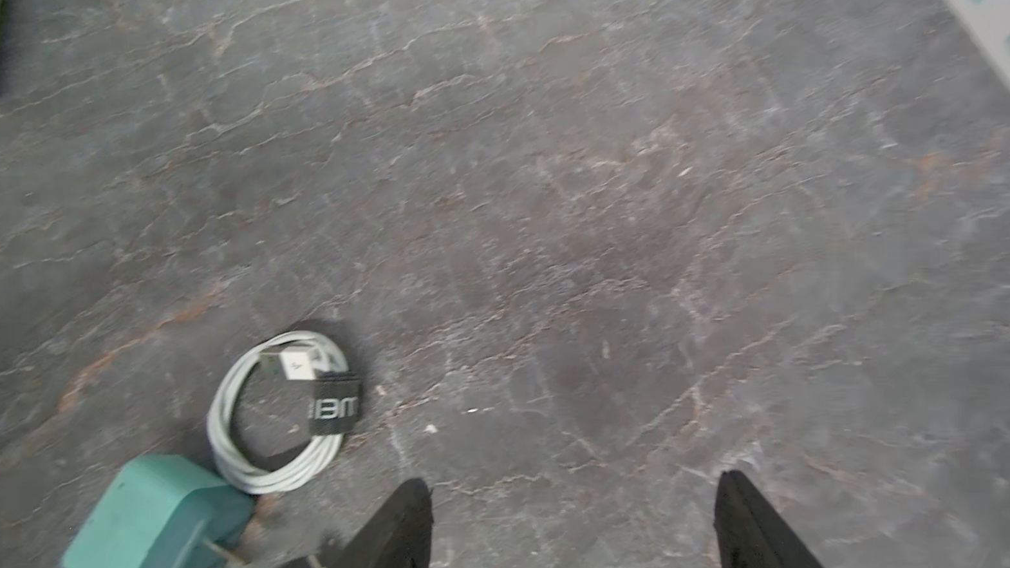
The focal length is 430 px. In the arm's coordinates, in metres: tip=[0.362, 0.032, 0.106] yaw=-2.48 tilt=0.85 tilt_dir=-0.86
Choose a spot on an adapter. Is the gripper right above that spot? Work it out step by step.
Adapter: at (147, 527)
Spot straight below the gripper: (583, 483)
Error right in the image ≈ -0.162 m
Error up in the image ≈ -0.014 m
Image right, in the arm's axes = (cos(yaw), sin(yaw)) = (cos(-2.48), sin(-2.48)) = (-0.789, -0.614)
Image up, in the arm's axes = (-sin(yaw), cos(yaw)) = (0.614, -0.789)
Move = error right × image right + error up × image up = -0.162 × (-0.789, -0.614) + (-0.014) × (0.614, -0.789) = (0.119, 0.111) m
New position = tip + move = (0.362, 0.032) + (0.119, 0.111) = (0.481, 0.143) m
Length of the move = √(0.119² + 0.111²) = 0.163 m
Lined up (within 0.02 m)? 0.163 ≥ 0.02, so no
